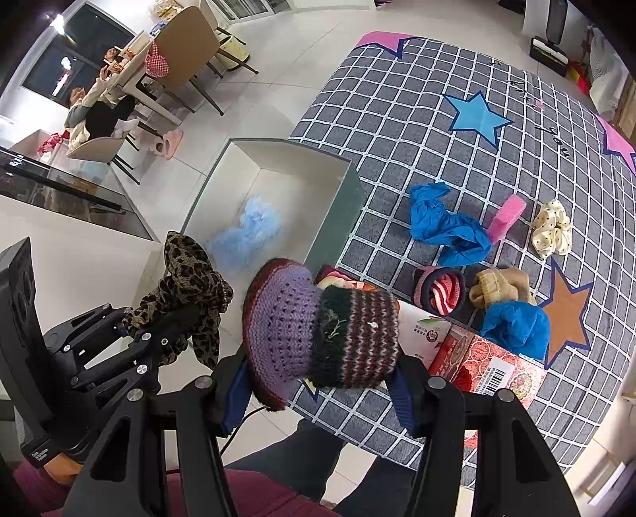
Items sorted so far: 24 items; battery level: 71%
How much distance separates the camera from the grid mat at (398, 119) in cm?
33.4

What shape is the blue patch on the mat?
Star

What distance separates the spot at (500, 284) from the camera in cm?
22.3

So how far is the grid mat at (398, 119) from the pink sponge at (507, 216) in cm?
24.2

The pink sponge at (507, 216) is how far from the camera in cm?
20.7

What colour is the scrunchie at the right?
Cream or pale yellow

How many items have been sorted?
24 items have been sorted so far.

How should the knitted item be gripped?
Gently, without snagging the yarn

